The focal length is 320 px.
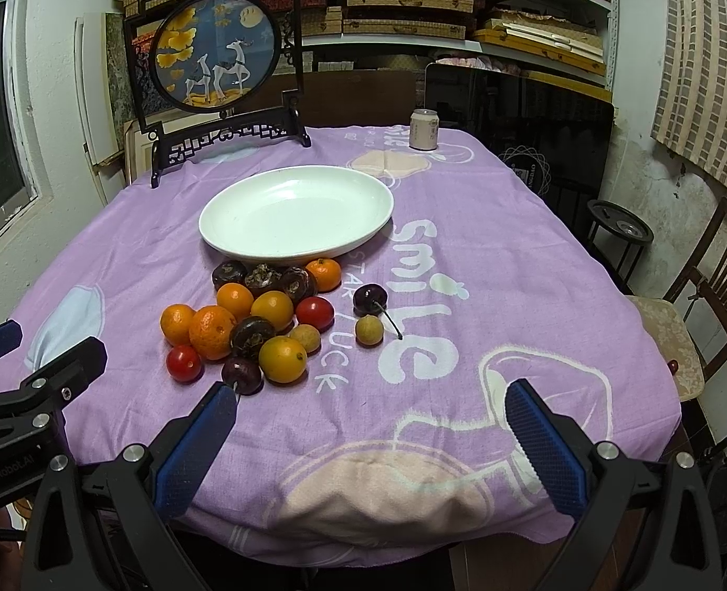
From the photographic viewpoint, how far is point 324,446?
19.9 centimetres

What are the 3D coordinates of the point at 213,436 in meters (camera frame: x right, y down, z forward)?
(-0.047, 0.044, 0.087)

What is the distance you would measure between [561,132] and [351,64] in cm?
101.3

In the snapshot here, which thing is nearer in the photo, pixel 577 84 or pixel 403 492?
pixel 403 492

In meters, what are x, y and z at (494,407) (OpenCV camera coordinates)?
(0.098, 0.084, 0.218)

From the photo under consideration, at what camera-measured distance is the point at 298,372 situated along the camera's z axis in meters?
0.23

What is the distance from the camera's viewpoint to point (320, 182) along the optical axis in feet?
1.61

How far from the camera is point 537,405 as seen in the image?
84mm

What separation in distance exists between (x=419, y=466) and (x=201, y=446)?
0.15 meters

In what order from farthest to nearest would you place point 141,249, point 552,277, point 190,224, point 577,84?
point 577,84, point 190,224, point 141,249, point 552,277

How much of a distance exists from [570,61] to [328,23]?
1121 millimetres

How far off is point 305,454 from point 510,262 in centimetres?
30.2

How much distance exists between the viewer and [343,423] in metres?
0.21

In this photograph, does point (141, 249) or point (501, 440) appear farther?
point (141, 249)

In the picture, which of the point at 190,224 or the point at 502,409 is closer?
the point at 502,409

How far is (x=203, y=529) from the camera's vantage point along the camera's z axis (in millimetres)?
164

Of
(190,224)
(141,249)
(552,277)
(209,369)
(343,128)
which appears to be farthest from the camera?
(343,128)

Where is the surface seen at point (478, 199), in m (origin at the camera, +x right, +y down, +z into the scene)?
(0.181, -0.152, 0.472)

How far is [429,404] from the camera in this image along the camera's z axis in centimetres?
22.3

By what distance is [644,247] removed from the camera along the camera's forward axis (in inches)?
41.34

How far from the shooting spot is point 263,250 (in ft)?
1.21

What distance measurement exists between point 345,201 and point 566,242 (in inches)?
12.65

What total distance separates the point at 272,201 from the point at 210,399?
16.67 inches
